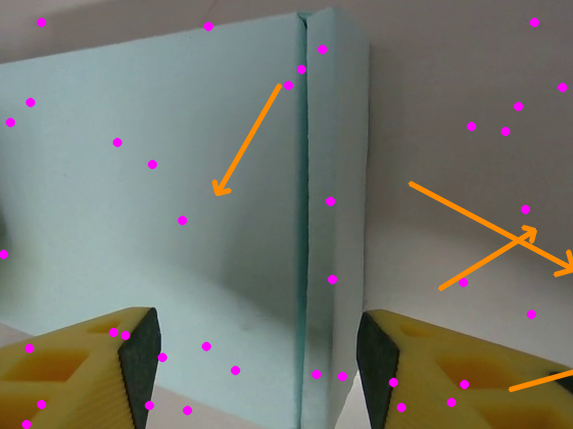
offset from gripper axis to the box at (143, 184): left by 3.4 cm and up by 2.0 cm
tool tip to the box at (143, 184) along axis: 3.5 cm
